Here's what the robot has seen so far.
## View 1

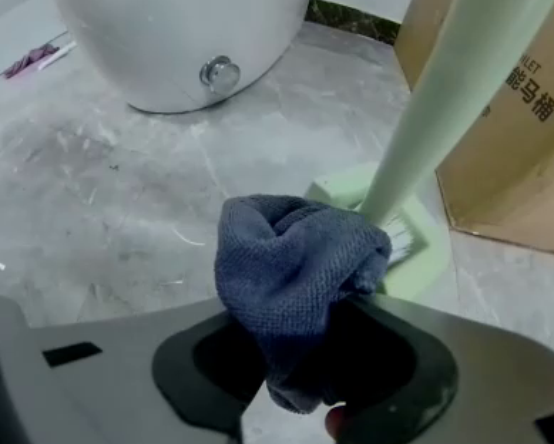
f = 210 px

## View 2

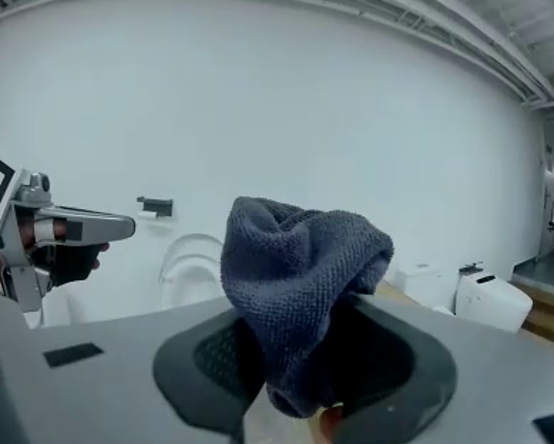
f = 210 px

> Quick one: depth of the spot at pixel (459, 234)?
1434 mm.
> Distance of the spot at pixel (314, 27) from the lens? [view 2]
1015 mm.
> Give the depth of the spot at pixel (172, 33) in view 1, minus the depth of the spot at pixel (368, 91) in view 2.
-954 mm.
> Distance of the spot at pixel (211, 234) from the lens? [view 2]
1183 mm.
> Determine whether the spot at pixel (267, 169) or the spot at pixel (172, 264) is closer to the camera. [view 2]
The spot at pixel (172, 264).
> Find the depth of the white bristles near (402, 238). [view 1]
128 mm.
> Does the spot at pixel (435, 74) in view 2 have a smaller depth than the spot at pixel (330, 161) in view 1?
No.
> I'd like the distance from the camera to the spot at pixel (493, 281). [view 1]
211 mm.
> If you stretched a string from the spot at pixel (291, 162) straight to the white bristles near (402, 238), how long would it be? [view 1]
189 mm.
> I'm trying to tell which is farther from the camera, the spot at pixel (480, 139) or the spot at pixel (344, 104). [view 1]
The spot at pixel (344, 104).
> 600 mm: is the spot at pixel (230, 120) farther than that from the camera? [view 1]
No.
